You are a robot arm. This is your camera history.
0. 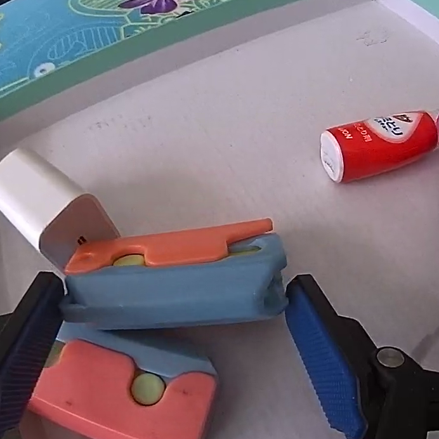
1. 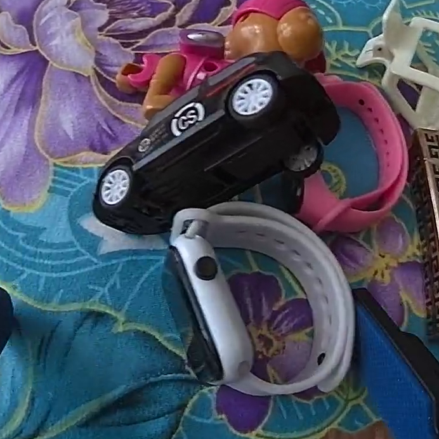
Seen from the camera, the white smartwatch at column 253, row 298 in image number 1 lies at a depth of 11.4 cm.
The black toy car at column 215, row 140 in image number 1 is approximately 3.2 cm in width.
